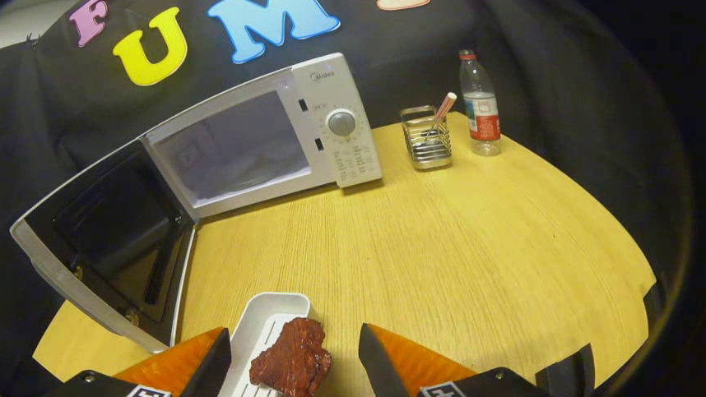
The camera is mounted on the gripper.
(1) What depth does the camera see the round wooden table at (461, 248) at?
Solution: Approximately 28.3 centimeters.
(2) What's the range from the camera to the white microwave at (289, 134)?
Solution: Approximately 42.3 centimeters.
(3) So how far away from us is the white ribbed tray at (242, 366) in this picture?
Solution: Approximately 19.8 centimeters.
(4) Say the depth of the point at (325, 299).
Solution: Approximately 27.0 centimeters.
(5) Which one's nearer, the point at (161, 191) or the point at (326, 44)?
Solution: The point at (161, 191).
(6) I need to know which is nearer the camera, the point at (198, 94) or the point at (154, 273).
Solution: The point at (154, 273).
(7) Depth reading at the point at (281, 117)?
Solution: Approximately 39.5 centimeters.
